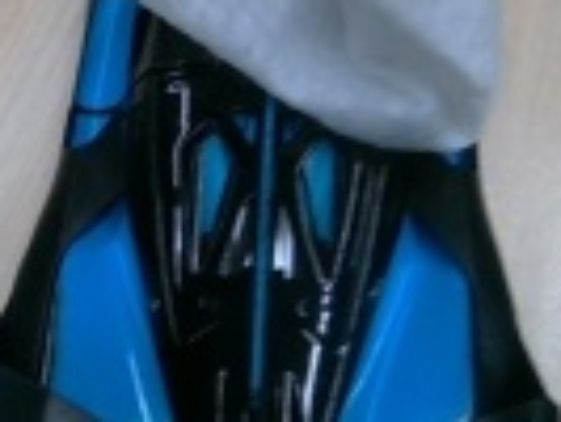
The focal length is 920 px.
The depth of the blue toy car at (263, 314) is 4.0 inches.
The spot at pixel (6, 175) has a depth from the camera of 6.3 inches.
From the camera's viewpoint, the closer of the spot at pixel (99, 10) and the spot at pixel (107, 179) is the spot at pixel (107, 179).
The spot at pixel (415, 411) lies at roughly 3.7 inches from the camera.
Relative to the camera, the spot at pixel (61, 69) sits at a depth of 6.8 inches.
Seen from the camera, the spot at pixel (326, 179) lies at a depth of 4.3 inches.
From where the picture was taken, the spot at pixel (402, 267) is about 4.1 inches away.
